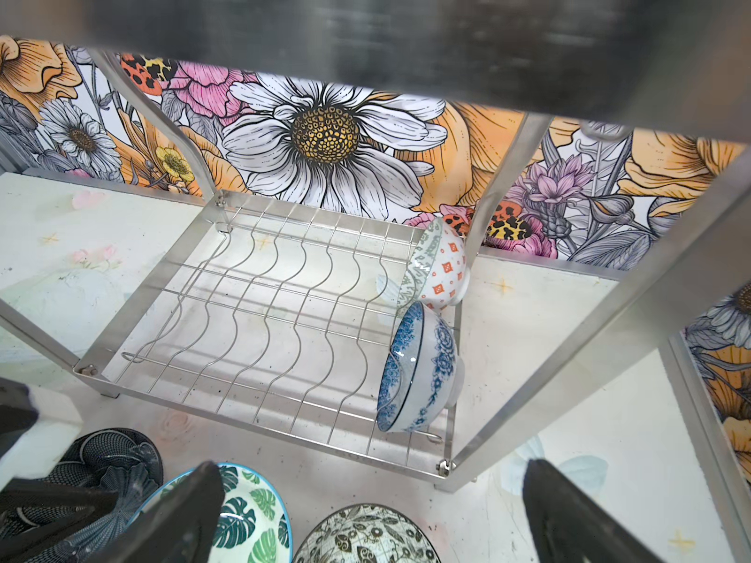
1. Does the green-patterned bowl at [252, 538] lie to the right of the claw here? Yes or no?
No
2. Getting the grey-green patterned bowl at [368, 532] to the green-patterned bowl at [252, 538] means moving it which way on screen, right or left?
Left
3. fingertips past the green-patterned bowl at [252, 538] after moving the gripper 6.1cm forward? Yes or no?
No
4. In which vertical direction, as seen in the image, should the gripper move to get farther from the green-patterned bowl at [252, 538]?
Up
